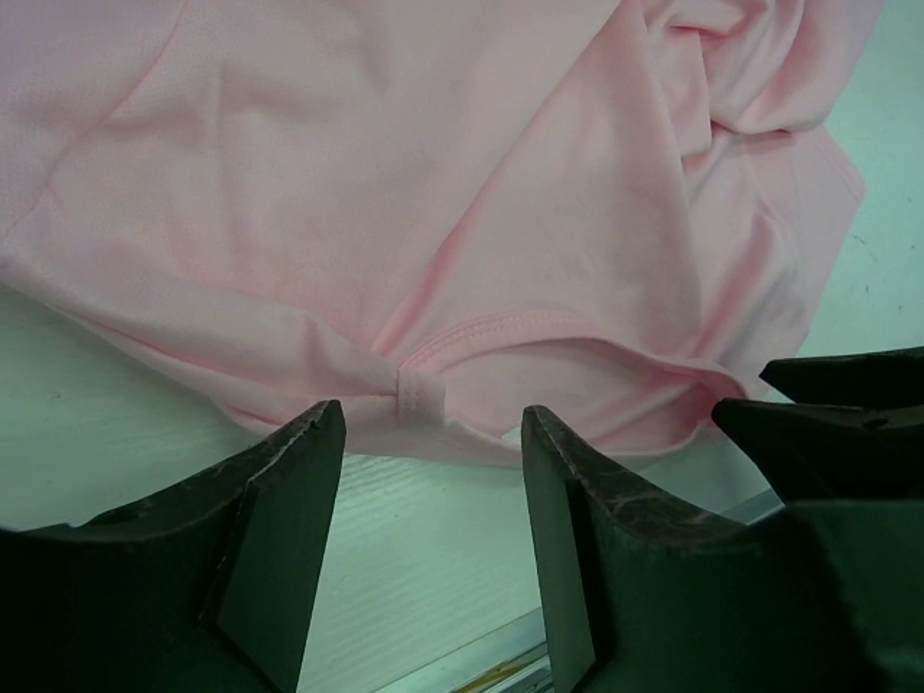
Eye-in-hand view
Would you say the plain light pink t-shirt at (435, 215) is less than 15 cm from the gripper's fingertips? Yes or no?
Yes.
